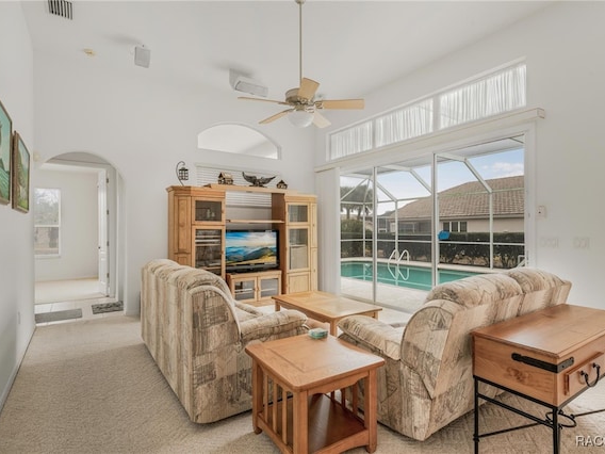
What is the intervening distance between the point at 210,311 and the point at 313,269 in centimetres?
386

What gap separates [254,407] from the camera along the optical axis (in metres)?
2.03

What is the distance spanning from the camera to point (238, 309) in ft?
10.1

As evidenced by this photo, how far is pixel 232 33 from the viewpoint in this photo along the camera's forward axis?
3774 millimetres

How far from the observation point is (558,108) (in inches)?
128

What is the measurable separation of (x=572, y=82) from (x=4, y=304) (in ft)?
16.9

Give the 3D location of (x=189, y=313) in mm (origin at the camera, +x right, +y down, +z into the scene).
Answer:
(-679, 522, 2067)

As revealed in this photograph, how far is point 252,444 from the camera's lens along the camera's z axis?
1924 millimetres

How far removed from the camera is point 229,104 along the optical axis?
5.57 metres

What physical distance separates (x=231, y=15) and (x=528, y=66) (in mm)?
3118

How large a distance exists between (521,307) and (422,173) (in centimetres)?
344

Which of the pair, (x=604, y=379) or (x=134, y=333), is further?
(x=134, y=333)

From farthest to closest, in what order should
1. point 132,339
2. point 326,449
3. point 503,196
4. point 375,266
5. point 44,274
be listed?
point 44,274 > point 375,266 > point 503,196 > point 132,339 > point 326,449

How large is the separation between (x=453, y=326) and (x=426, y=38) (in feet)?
11.5

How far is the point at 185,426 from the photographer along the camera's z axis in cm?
212

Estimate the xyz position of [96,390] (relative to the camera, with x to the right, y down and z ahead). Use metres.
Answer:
(-1.55, 1.23, 2.62)

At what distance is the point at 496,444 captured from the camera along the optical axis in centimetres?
186

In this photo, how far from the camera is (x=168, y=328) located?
251 cm

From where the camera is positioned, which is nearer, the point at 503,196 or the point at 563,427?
the point at 563,427

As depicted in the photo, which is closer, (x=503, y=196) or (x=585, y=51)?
(x=585, y=51)

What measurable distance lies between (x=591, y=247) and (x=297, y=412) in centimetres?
312

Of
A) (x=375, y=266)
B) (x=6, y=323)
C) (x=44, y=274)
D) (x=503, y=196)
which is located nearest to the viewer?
(x=6, y=323)

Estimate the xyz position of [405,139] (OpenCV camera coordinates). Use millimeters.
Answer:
(1486, -1266, 4840)
